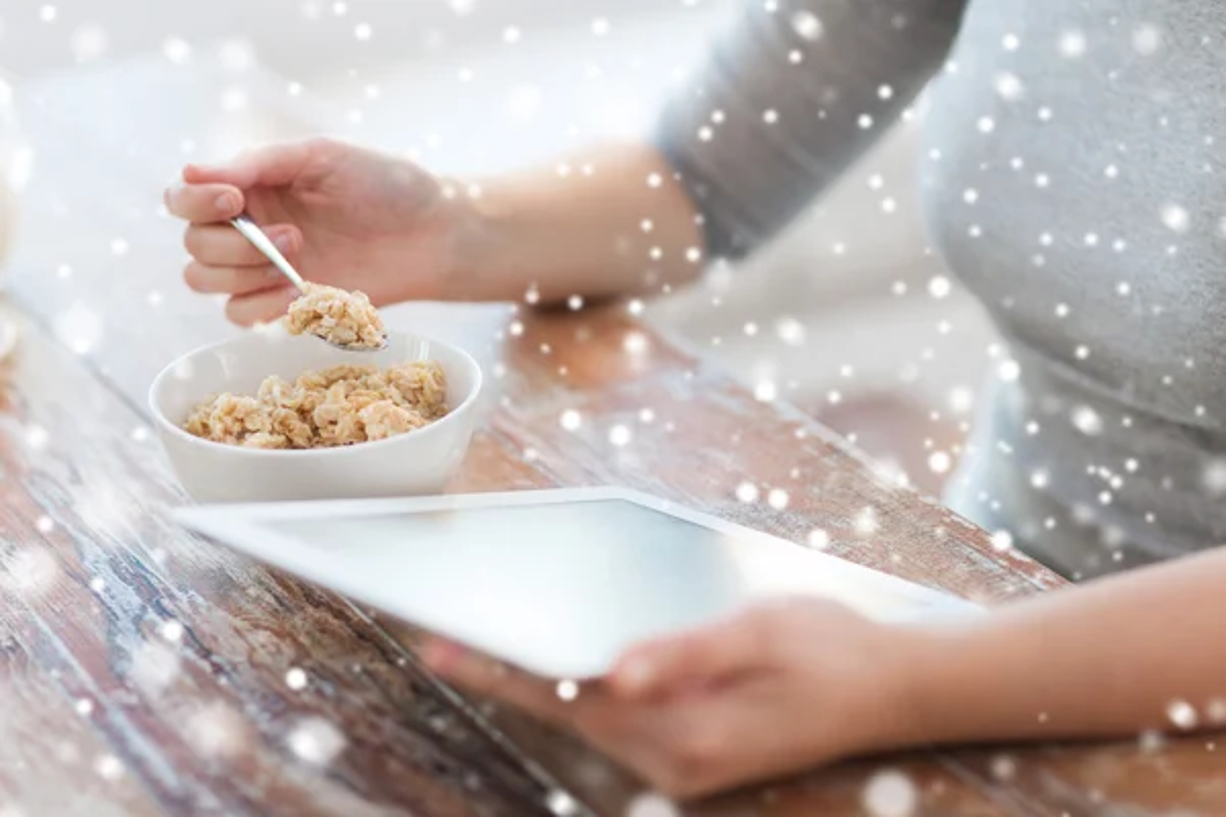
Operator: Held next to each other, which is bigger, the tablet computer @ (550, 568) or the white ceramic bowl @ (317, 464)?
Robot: the tablet computer
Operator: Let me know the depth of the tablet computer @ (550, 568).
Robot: 842 mm
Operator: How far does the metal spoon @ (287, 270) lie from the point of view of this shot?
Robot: 1015 mm
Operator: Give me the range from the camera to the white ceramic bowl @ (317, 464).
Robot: 876 mm
